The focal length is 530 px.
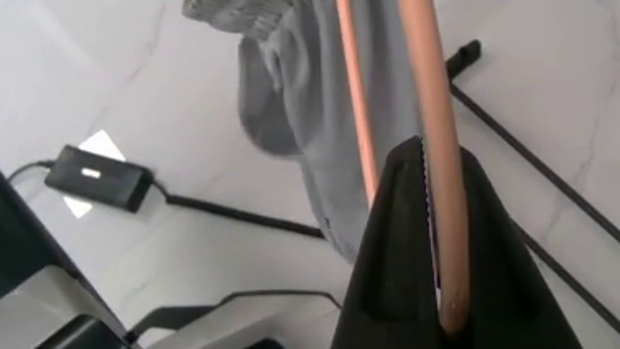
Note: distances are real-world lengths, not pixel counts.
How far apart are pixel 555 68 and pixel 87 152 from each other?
108.6 centimetres

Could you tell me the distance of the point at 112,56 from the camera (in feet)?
4.630

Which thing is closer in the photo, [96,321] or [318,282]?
[96,321]

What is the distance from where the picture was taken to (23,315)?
411 millimetres

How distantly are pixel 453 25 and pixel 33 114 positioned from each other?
3.421 ft

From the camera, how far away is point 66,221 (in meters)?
1.238

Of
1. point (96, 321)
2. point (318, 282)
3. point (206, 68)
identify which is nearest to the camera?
point (96, 321)

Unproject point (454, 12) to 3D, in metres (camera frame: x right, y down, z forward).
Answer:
(0.367, -0.408, 1.283)

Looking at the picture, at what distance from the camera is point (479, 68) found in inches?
47.71

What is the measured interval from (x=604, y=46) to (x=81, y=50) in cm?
130.6

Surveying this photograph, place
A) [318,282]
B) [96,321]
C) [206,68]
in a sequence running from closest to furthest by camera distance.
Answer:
[96,321]
[318,282]
[206,68]

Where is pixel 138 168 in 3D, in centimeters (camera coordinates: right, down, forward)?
(-36.4, -1.4, 121.3)

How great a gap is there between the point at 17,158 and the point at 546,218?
1.205 metres

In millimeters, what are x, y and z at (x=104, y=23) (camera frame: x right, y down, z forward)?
(-527, -395, 1457)

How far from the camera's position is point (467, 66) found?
1.213 meters

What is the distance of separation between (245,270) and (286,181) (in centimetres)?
21.2

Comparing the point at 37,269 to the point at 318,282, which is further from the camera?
the point at 318,282

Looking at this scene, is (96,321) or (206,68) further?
(206,68)

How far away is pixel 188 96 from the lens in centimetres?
132.9

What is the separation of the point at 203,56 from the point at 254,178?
1.211 ft

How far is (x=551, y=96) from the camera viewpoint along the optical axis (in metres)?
1.150

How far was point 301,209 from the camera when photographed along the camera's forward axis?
1.166m

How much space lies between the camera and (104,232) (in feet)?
3.984
